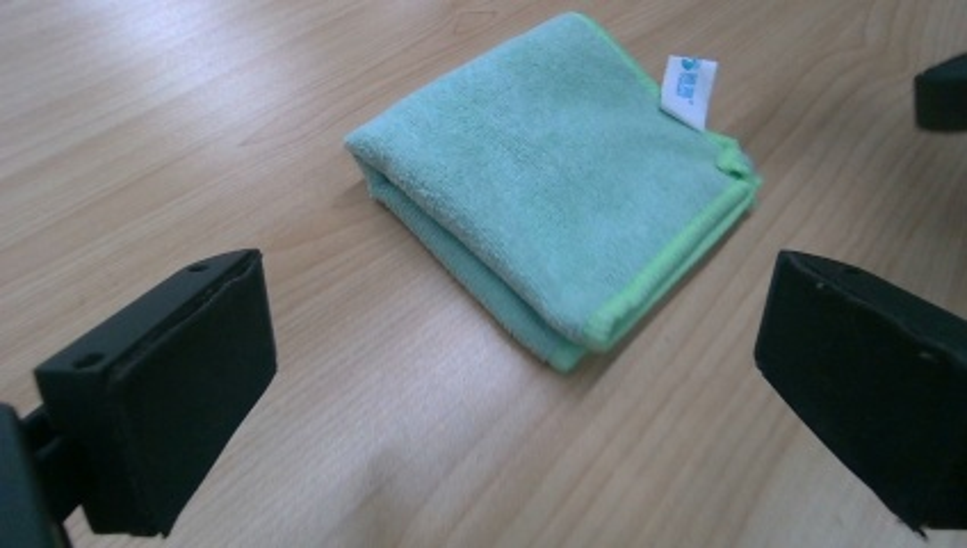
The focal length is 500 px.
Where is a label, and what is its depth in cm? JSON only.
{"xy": [687, 94], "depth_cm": 21.3}
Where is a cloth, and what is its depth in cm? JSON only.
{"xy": [559, 172], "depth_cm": 19.0}
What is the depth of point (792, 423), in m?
0.164
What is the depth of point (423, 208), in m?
0.183
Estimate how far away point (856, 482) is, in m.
0.156
